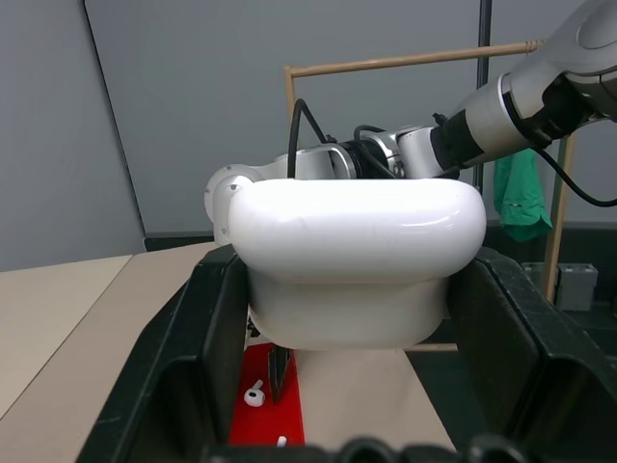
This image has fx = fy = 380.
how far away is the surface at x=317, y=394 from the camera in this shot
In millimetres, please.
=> 319 mm, roughly.
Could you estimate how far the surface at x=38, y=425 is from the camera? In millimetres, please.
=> The camera is 321 mm from the surface at x=38, y=425.
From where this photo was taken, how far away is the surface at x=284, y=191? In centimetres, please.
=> The surface at x=284, y=191 sits about 7.7 cm away.
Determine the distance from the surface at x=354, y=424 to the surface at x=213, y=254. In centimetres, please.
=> Just about 25.4 cm.
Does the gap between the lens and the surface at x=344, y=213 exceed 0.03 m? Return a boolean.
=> true
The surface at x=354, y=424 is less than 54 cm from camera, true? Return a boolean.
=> true
